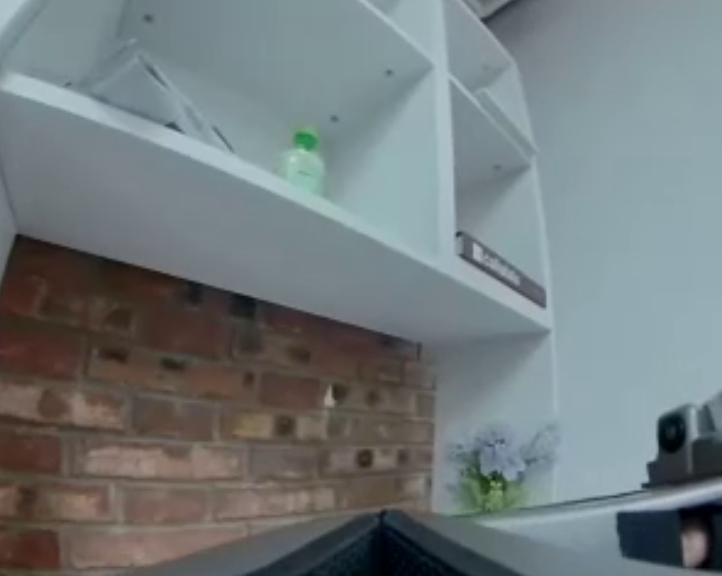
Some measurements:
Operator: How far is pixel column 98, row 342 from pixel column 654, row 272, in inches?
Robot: 42.0 inches.
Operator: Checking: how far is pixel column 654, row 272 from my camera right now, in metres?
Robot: 0.719 metres.
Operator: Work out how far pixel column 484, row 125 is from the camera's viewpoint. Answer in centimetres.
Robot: 58.0 centimetres.
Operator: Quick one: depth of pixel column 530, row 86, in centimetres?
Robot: 115.3 centimetres.
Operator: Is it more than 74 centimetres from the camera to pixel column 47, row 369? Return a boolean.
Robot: False
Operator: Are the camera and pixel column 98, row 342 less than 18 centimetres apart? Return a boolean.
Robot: False
